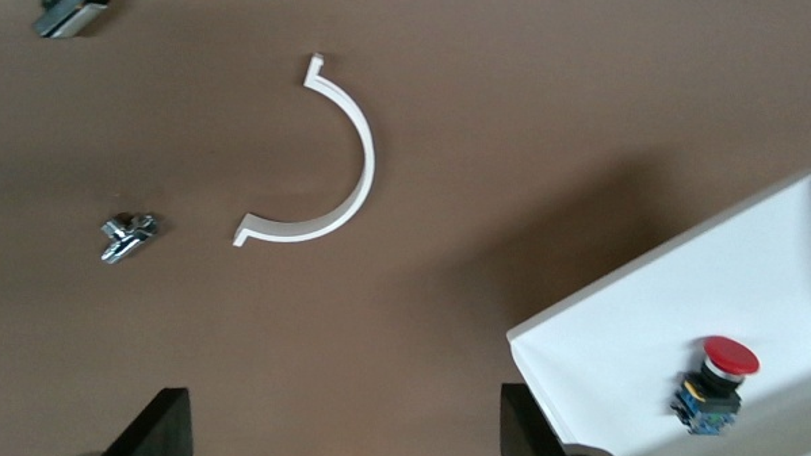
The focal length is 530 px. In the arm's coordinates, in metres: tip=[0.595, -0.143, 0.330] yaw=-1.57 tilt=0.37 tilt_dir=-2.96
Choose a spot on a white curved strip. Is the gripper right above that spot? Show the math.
White curved strip: at (261, 228)
Where the gripper would land: (341, 104)
Gap right in the image ~ -0.081 m
Gap up in the image ~ -0.112 m
Image right, in the arm's axes = (cos(yaw), sin(yaw)) = (cos(-1.57), sin(-1.57)) = (0.001, -1.000)
Image up, in the arm's axes = (-sin(yaw), cos(yaw)) = (1.000, 0.001)
Move = gap right * image right + gap up * image up = -0.081 * (0.001, -1.000) + (-0.112) * (1.000, 0.001) = (-0.112, 0.081) m
New position = tip + move = (0.595, -0.143) + (-0.112, 0.081) = (0.483, -0.062) m
Distance to move = sqrt((-0.112)**2 + 0.081**2) = 0.138 m
Lined up (within 0.02 m)? 0.138 >= 0.02, so no
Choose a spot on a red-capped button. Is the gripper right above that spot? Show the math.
Red-capped button: at (731, 356)
Where the gripper would land: (341, 104)
Gap right in the image ~ 0.294 m
Gap up in the image ~ -0.163 m
Image right, in the arm's axes = (cos(yaw), sin(yaw)) = (cos(-1.57), sin(-1.57)) = (0.001, -1.000)
Image up, in the arm's axes = (-sin(yaw), cos(yaw)) = (1.000, 0.001)
Move = gap right * image right + gap up * image up = 0.294 * (0.001, -1.000) + (-0.163) * (1.000, 0.001) = (-0.163, -0.294) m
New position = tip + move = (0.595, -0.143) + (-0.163, -0.294) = (0.432, -0.437) m
Distance to move = sqrt((-0.163)**2 + (-0.294)**2) = 0.336 m
Lined up (within 0.02 m)? 0.336 >= 0.02, so no
